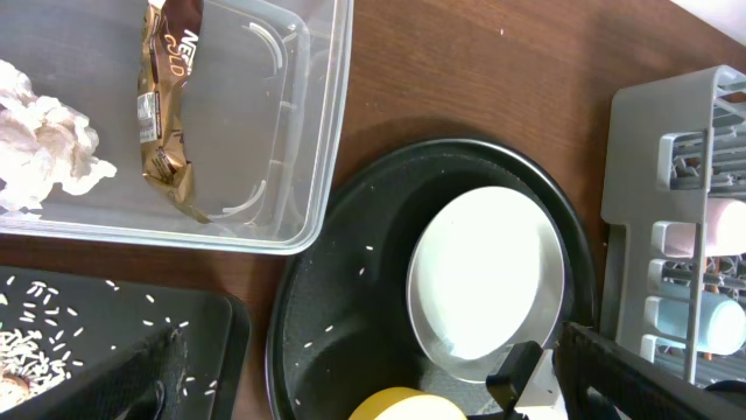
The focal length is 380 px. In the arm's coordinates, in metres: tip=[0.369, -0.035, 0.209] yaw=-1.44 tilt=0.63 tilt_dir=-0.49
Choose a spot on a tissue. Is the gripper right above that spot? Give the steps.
Tissue: pixel (41, 135)
Where the gripper would land: (263, 262)
Error right in the picture ≈ -0.126 m
Error up in the picture ≈ 0.077 m
Picture right, in the arm's axes = (cos(yaw), sin(yaw)) = (cos(-1.44), sin(-1.44)) = (0.130, -0.991)
Picture up, in the arm's axes = (-sin(yaw), cos(yaw)) = (0.991, 0.130)
Move = error right * picture right + error up * picture up = -0.126 * (0.130, -0.991) + 0.077 * (0.991, 0.130) = (0.060, 0.135) m
Target = tip + move = (0.369, -0.035) + (0.060, 0.135) = (0.429, 0.100) m
Distance to move = sqrt(0.060^2 + 0.135^2) = 0.148 m
Lined up (within 0.02 m)? 0.148 >= 0.02, so no
